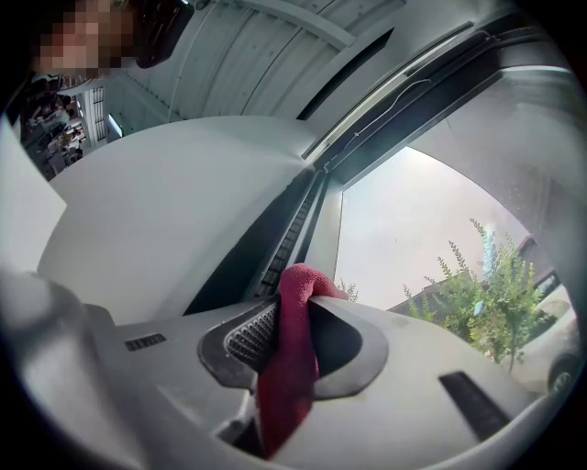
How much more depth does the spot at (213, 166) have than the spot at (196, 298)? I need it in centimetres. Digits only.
8.0
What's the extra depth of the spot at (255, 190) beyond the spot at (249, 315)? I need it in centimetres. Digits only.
14.9
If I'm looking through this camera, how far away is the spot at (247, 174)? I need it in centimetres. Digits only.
22.7
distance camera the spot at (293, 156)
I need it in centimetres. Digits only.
39.0
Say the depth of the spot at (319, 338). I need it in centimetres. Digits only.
9.1
